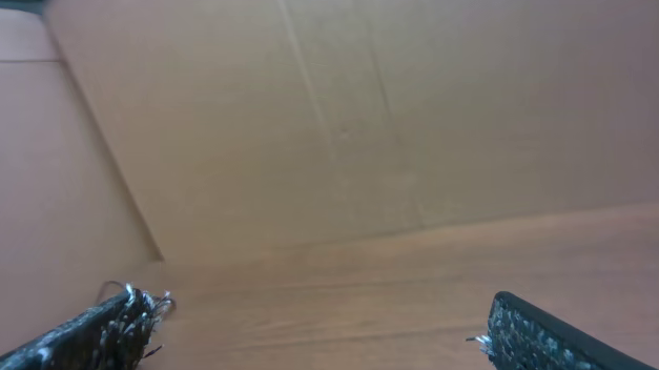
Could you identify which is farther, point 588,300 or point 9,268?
point 9,268

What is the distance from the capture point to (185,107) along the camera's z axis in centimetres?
80.3

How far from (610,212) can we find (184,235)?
95.9 centimetres

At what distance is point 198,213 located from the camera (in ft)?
3.00

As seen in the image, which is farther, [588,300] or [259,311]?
[259,311]

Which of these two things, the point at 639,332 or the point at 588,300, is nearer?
the point at 639,332

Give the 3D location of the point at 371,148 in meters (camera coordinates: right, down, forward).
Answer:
(0.080, -0.070, 0.656)

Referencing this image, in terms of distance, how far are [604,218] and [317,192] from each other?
49.4 centimetres

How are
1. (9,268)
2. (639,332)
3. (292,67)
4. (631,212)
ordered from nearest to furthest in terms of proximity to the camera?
1. (639,332)
2. (631,212)
3. (292,67)
4. (9,268)

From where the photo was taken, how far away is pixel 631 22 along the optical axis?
45.3 centimetres

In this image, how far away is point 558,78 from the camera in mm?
503

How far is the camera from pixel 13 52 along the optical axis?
0.84 m

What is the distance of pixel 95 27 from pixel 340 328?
36.38 inches

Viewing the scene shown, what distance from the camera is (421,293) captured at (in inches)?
19.45

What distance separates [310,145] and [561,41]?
0.45 m

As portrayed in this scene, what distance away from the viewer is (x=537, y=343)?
0.07 metres

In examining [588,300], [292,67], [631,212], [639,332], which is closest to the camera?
[639,332]

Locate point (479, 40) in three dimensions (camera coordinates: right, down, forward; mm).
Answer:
(232, -224, 525)

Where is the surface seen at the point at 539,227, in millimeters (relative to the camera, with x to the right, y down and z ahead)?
(336, 68, 546)

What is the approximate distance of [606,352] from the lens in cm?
6.2

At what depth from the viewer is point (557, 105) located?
515 millimetres

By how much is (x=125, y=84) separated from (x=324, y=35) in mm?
567

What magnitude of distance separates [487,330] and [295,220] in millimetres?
480
